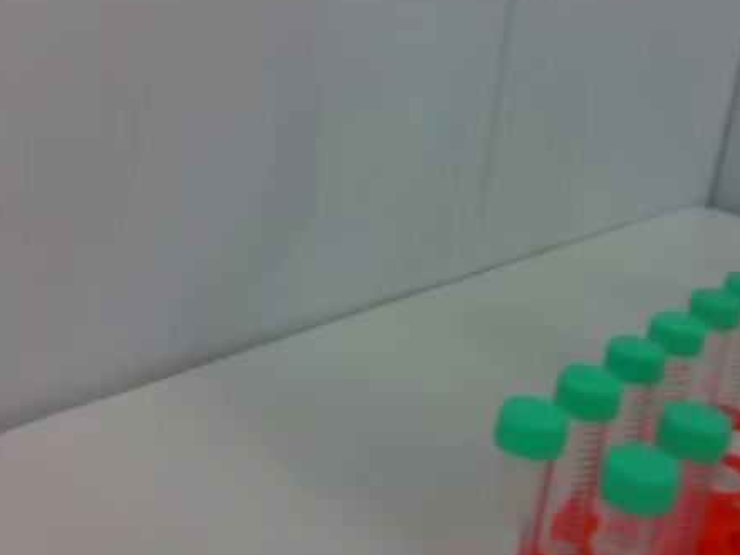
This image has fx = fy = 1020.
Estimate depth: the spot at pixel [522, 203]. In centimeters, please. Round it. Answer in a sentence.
From the lens, the spot at pixel [522, 203] is about 75 cm away.
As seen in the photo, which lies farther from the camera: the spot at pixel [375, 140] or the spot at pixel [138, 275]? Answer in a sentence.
For the spot at pixel [375, 140] versus the spot at pixel [138, 275], the deeper object is the spot at pixel [375, 140].
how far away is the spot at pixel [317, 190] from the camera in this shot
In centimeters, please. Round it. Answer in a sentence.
Relative to the camera, the spot at pixel [317, 190] sits at a depth of 59 cm.
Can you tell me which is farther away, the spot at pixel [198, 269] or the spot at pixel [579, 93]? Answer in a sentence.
Out of the spot at pixel [198, 269] and the spot at pixel [579, 93], the one further from the camera is the spot at pixel [579, 93].
